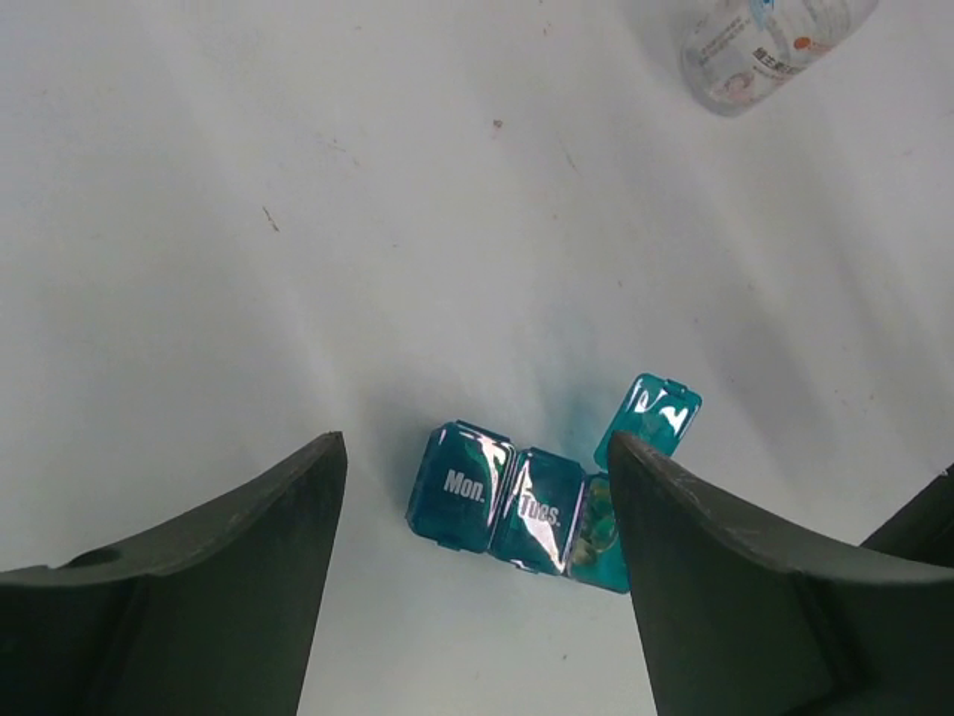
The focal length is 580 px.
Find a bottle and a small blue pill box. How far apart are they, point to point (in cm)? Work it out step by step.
Bottle: pixel (750, 45), depth ≈ 25.8 cm
Small blue pill box: pixel (462, 484), depth ≈ 19.2 cm
Difference in the image plane ≈ 22.1 cm
Depth difference = 25.8 − 19.2 = 6.6 cm
Straight-line distance = √(difference in the image plane² + depth difference²) = √(22.1² + 6.6²) = 23.1 cm
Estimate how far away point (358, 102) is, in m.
0.228
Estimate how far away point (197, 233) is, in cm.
19.8
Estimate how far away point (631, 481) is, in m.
0.123
